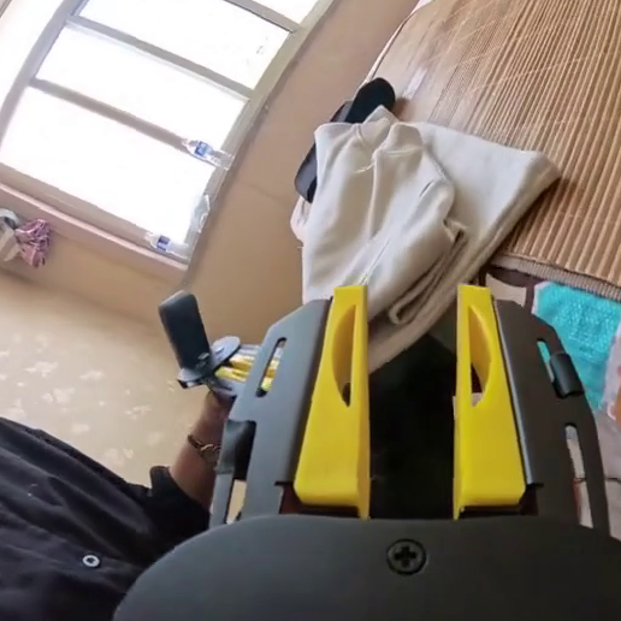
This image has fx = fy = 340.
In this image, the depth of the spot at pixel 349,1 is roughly 155 centimetres.
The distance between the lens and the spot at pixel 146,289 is 200 centimetres.
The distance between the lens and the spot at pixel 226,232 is 198 centimetres.
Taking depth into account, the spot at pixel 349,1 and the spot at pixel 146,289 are 214 centimetres apart.
